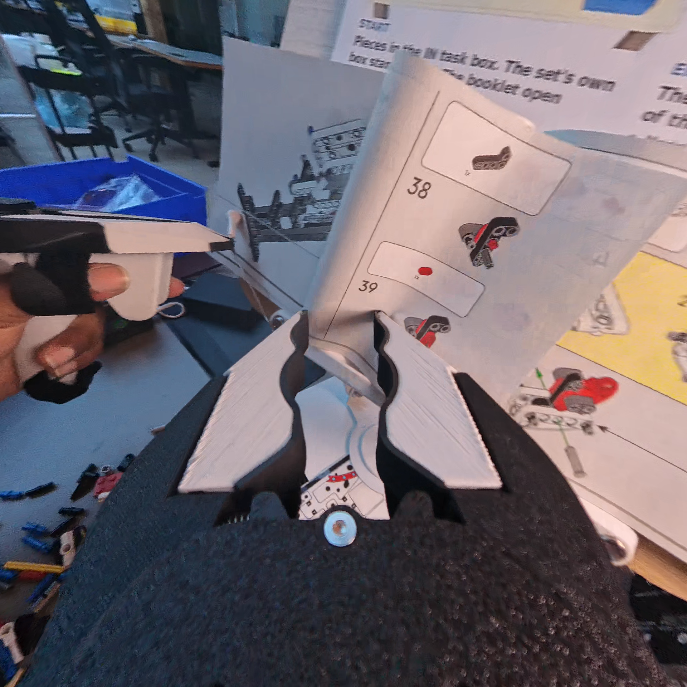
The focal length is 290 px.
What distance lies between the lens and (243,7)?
162.14 inches

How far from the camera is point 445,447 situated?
0.071 m

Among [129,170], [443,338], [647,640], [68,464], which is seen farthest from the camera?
[129,170]

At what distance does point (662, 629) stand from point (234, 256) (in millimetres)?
393

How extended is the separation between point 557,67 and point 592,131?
0.103 ft

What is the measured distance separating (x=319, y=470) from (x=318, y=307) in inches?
7.78

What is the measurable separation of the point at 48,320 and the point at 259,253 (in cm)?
13.1

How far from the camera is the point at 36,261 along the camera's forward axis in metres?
0.143

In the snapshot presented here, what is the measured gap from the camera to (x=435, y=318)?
139 millimetres

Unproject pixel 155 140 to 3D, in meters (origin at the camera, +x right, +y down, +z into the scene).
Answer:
(-1.808, -1.956, 2.777)

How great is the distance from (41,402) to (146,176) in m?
0.451

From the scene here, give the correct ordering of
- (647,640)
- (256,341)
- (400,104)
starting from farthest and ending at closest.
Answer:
(256,341) > (647,640) > (400,104)

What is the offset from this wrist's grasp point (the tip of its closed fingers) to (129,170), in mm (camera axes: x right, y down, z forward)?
(-404, -312, 392)

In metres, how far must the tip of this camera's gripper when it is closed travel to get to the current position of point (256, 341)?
0.269

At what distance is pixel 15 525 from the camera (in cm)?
22.4

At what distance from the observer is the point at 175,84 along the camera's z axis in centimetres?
270.6

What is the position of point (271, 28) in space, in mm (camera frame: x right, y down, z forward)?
(-1005, -4392, 4018)

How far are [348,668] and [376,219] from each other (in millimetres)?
128

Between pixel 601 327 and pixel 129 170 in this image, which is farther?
pixel 129 170

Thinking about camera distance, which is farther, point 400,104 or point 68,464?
point 68,464

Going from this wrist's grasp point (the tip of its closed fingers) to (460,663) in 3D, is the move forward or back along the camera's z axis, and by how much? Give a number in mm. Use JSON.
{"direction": "back", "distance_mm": 115}

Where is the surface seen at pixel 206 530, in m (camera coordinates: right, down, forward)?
(-0.026, 0.036, 0.055)

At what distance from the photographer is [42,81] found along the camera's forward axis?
1526mm

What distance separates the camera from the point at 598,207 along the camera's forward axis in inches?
4.19

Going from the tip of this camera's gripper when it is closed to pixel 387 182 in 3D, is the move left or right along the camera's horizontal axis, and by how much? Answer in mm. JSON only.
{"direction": "right", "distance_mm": 18}

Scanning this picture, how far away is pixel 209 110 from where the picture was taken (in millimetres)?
3653

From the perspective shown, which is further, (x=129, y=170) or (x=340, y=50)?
(x=129, y=170)
